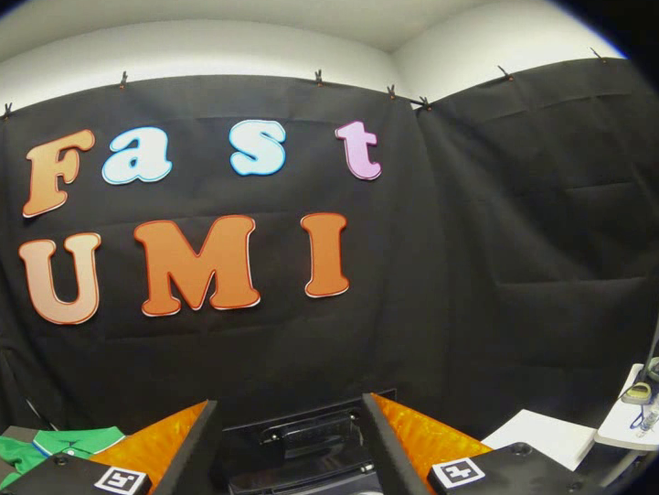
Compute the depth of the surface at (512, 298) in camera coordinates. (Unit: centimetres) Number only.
99.1

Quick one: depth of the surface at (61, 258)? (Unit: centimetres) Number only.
67.6

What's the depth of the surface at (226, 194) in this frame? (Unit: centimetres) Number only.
92.0

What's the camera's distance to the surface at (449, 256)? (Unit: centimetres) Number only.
124.2

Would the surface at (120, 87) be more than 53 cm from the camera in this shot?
Yes

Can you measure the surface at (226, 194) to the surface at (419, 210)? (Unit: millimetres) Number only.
774

